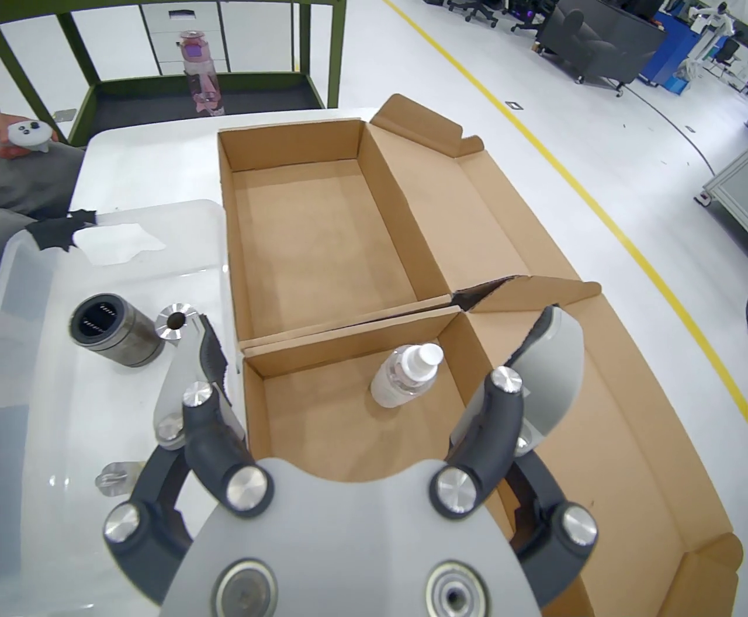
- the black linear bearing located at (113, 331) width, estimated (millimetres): 54
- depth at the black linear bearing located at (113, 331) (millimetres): 234
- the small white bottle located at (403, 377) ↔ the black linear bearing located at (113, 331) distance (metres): 0.250
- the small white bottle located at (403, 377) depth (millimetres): 205
